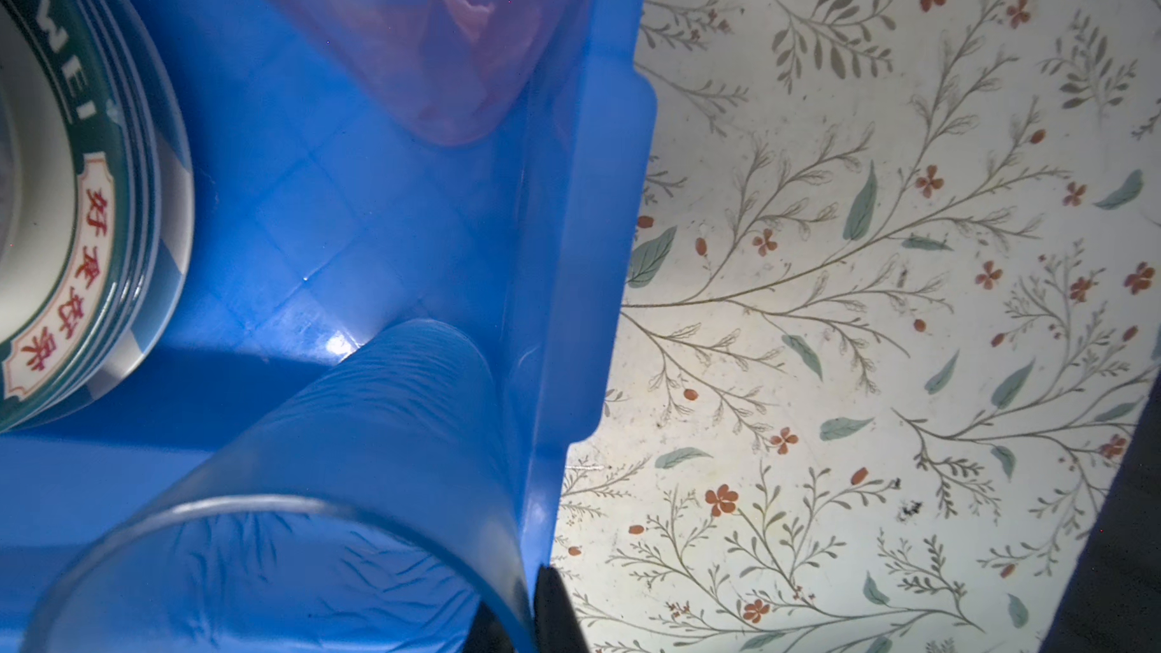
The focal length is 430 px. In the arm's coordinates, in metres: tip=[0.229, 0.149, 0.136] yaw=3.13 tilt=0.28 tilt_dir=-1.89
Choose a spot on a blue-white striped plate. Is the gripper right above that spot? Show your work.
Blue-white striped plate: pixel (172, 193)
Where the gripper would land: (513, 510)
Gap right in the image: about -0.121 m
Gap up in the image: about 0.088 m
Image right, in the arm's axes = (cos(yaw), sin(yaw)) = (cos(3.13), sin(3.13)) = (-1.000, 0.012)
Image up, in the arm's axes = (-sin(yaw), cos(yaw)) = (-0.012, -1.000)
Move = gap right * image right + gap up * image up = -0.121 * (-1.000, 0.012) + 0.088 * (-0.012, -1.000) = (0.120, -0.089) m
Goal = tip + move = (0.229, 0.149) + (0.120, -0.089) = (0.349, 0.060) m
Length of the move = sqrt(0.120^2 + (-0.089)^2) = 0.149 m
Lined up (within 0.02 m)? 0.149 >= 0.02, so no
